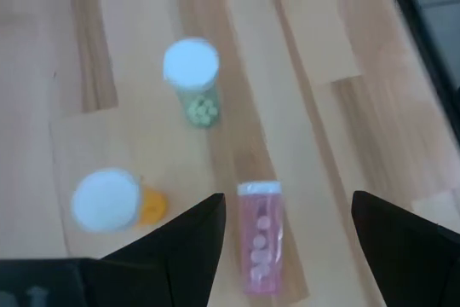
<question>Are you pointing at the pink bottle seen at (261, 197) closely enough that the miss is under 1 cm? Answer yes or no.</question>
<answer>No</answer>
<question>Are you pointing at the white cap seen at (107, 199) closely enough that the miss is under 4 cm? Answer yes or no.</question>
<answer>No</answer>
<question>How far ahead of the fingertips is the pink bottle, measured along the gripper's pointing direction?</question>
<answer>5 cm</answer>
